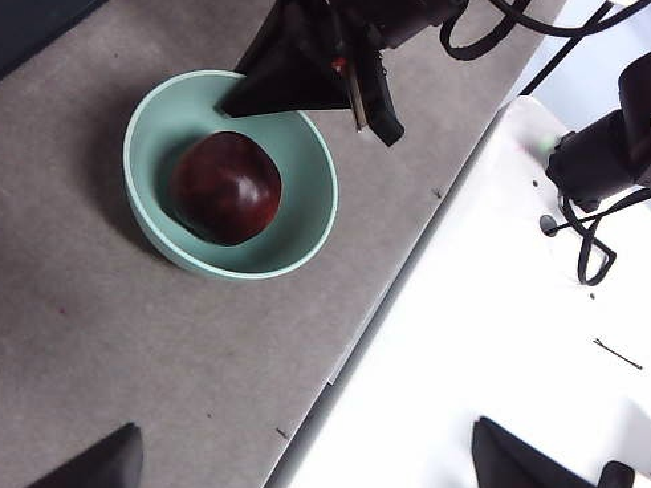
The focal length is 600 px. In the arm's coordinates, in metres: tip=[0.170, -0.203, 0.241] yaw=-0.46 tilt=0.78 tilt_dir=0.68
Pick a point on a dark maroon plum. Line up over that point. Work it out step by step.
Dark maroon plum: at (224, 182)
Spot straight below the gripper: (151, 480)
Gap right in the image ≈ 0.017 m
Gap up in the image ≈ 0.147 m
Image right, in the arm's axes = (cos(yaw), sin(yaw)) = (cos(-0.46), sin(-0.46)) = (0.896, -0.444)
Image up, in the arm's axes = (-sin(yaw), cos(yaw)) = (0.444, 0.896)
Move = gap right * image right + gap up * image up = 0.017 * (0.896, -0.444) + 0.147 * (0.444, 0.896) = (0.080, 0.124) m
Target = tip + move = (0.170, -0.203) + (0.080, 0.124) = (0.250, -0.079) m
Distance to move = sqrt(0.080^2 + 0.124^2) = 0.148 m
Lined up before the move (within 0.02 m)? 0.148 >= 0.02, so no
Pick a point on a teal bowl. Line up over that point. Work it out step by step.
Teal bowl: at (180, 113)
Spot straight below the gripper: (151, 480)
Gap right in the image ≈ -0.005 m (as if seen from straight overhead; perspective puts the point's pixel right of the landing spot)
Gap up in the image ≈ 0.199 m
Image right, in the arm's axes = (cos(yaw), sin(yaw)) = (cos(-0.46), sin(-0.46)) = (0.896, -0.444)
Image up, in the arm's axes = (-sin(yaw), cos(yaw)) = (0.444, 0.896)
Move = gap right * image right + gap up * image up = -0.005 * (0.896, -0.444) + 0.199 * (0.444, 0.896) = (0.084, 0.181) m
Target = tip + move = (0.170, -0.203) + (0.084, 0.181) = (0.254, -0.022) m
Distance to move = sqrt(0.084^2 + 0.181^2) = 0.200 m
Lined up before the move (within 0.02 m)? 0.200 >= 0.02, so no
